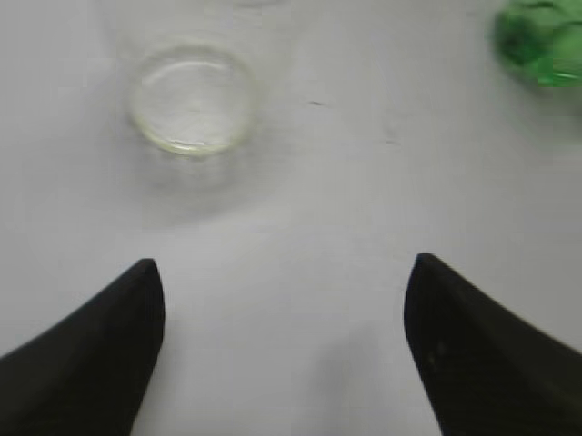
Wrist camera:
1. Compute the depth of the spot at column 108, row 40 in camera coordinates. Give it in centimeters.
19.4
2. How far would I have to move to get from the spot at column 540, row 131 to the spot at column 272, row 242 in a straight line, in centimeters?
14.3
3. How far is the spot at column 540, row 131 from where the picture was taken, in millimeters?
216
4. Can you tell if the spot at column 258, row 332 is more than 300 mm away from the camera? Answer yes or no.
No
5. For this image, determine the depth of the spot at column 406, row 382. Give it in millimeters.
165
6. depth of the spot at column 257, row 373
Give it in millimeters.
156
